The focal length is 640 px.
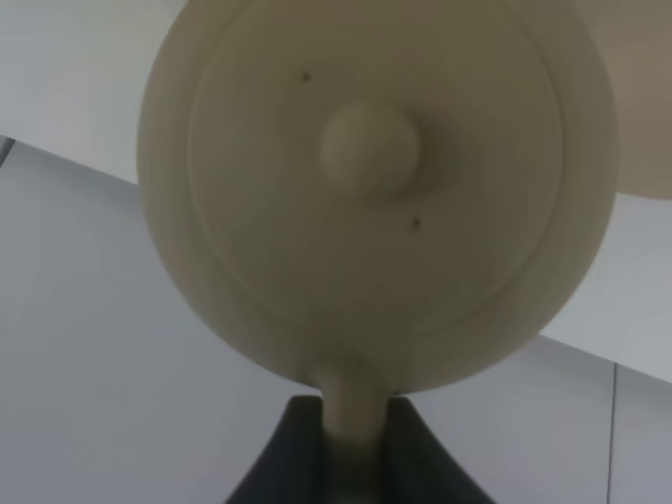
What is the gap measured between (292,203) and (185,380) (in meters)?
0.35

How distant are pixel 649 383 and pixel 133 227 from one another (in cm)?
38.2

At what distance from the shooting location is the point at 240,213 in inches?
4.26

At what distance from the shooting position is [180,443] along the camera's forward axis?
0.42 m

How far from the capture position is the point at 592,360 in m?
0.46

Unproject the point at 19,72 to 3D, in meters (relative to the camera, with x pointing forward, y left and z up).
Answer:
(0.399, 0.195, 0.109)

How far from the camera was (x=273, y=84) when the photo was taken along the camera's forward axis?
108mm

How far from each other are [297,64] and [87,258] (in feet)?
1.20

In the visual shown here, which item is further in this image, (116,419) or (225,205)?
(116,419)

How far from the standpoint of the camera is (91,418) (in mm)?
412

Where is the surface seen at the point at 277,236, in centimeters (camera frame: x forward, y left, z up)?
(10.8, 1.0, 0.2)

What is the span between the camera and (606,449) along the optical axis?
0.45m

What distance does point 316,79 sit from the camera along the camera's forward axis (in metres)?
0.11

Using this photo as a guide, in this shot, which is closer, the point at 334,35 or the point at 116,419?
the point at 334,35

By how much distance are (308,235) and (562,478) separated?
1.334ft

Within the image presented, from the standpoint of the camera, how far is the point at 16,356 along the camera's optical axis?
1.348ft

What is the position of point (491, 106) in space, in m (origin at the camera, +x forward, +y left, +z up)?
(0.109, -0.027, 0.024)

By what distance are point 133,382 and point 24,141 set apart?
0.18 m

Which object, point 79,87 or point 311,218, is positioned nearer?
point 311,218

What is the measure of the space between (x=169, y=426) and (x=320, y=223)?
35.3 cm

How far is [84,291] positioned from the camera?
0.43 meters
